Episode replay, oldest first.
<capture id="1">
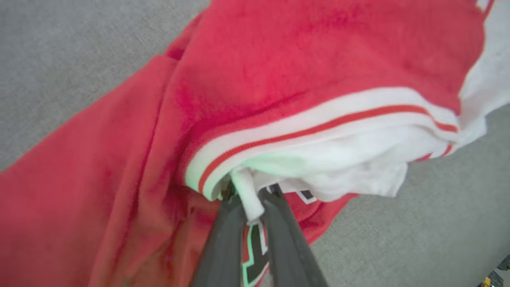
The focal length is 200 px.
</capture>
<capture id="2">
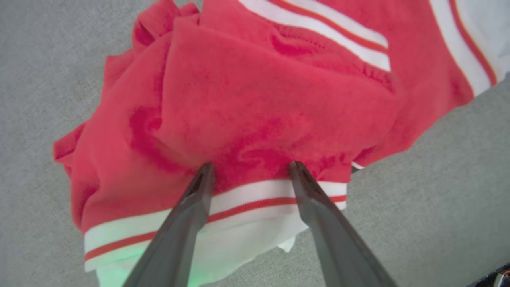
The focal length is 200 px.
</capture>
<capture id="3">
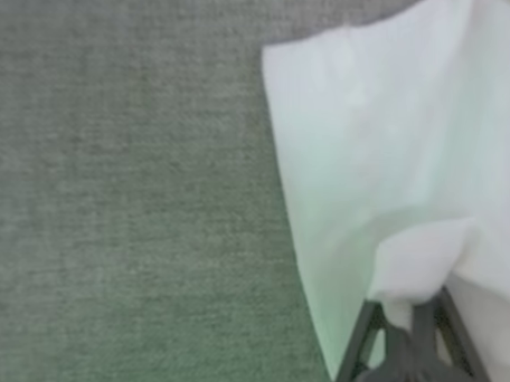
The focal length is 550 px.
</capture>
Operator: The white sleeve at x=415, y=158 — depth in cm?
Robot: around 10.5 centimetres
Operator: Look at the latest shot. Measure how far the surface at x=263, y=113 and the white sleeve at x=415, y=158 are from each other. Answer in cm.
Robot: around 3.2 centimetres
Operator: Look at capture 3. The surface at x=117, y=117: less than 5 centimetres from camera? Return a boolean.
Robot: false
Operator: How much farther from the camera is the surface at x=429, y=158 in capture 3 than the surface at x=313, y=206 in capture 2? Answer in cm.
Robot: 3.0 centimetres
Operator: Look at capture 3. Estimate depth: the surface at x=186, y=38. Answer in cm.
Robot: around 11.8 centimetres
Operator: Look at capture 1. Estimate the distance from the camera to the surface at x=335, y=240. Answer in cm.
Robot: around 14.2 centimetres
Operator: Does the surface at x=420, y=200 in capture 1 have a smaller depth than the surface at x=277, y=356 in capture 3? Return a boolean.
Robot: false
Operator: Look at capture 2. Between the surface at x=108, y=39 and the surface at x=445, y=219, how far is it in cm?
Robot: around 29.0 centimetres
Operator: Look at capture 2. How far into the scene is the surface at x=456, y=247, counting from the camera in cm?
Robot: around 15.0 centimetres
